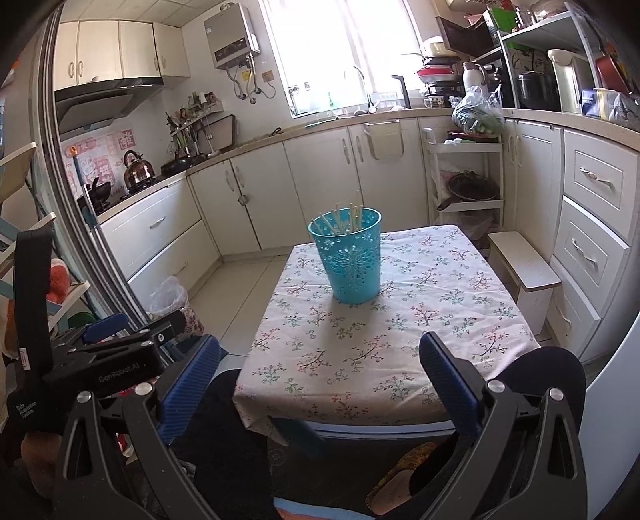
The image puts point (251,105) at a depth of 157.1 centimeters.
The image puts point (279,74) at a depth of 141.1 centimeters.
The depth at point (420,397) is 27.9 centimeters.
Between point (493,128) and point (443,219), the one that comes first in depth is point (493,128).
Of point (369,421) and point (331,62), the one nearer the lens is point (369,421).
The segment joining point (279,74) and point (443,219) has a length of 156.1 centimeters.
